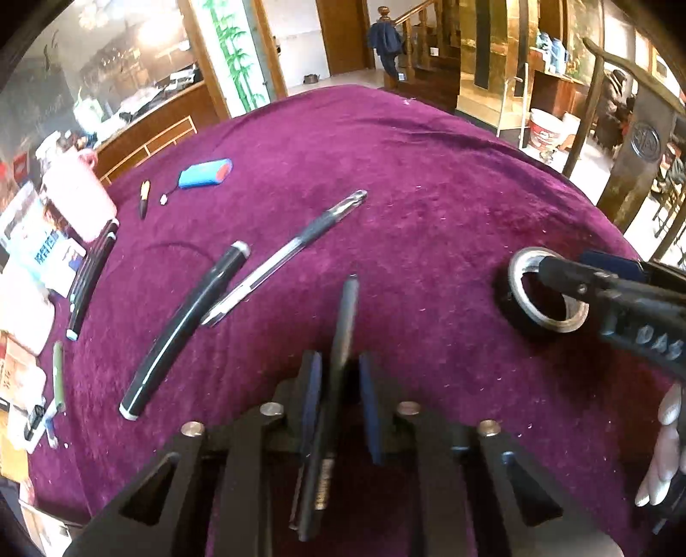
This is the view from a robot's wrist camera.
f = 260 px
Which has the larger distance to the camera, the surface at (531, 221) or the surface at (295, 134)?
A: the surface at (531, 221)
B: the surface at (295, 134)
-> B: the surface at (295, 134)
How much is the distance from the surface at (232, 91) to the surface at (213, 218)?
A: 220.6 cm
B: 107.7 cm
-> B: 107.7 cm
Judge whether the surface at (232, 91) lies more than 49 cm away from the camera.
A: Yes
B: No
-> A: Yes
